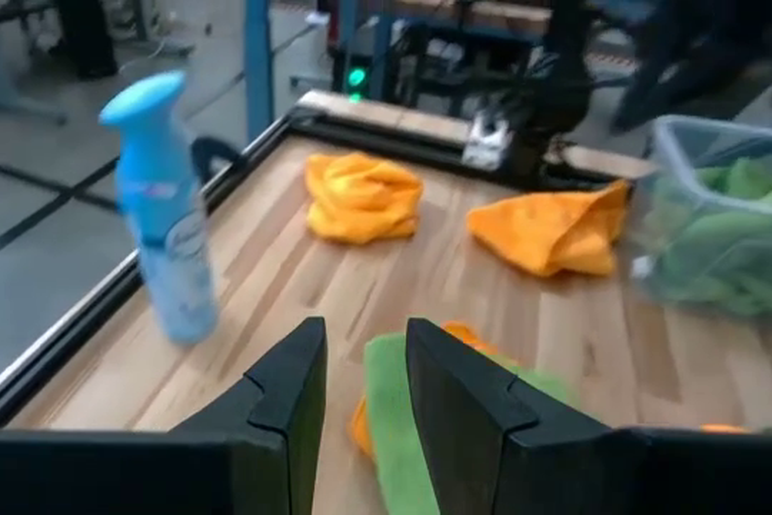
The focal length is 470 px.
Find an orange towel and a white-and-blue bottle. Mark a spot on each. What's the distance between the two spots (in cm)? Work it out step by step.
Orange towel: at (552, 229), depth ≈ 54.5 cm
White-and-blue bottle: at (166, 215), depth ≈ 34.5 cm
Difference in the image plane ≈ 38.5 cm
Depth difference = 54.5 - 34.5 = 20.0 cm
Distance = √(difference in the image plane² + depth difference²) = √(38.5² + 20.0²) = 43.4 cm
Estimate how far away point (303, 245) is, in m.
0.563
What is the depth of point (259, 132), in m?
1.905
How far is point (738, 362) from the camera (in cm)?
46.0
